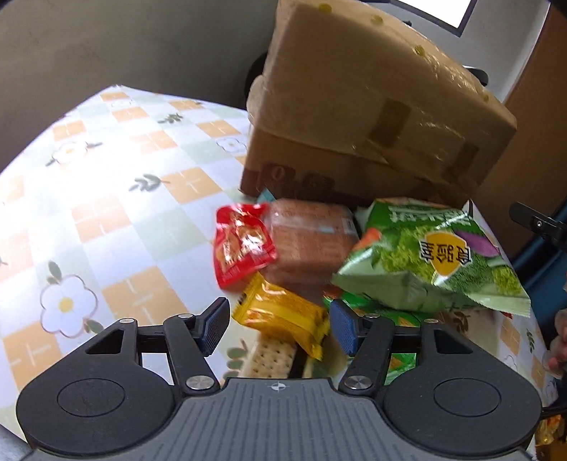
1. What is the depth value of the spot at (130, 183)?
25.9 cm
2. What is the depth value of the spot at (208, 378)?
6.0 cm
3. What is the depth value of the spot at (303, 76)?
20.1 cm
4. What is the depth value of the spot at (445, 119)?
21.6 cm
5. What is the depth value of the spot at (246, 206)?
24.7 cm
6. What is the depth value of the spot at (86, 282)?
17.3 cm
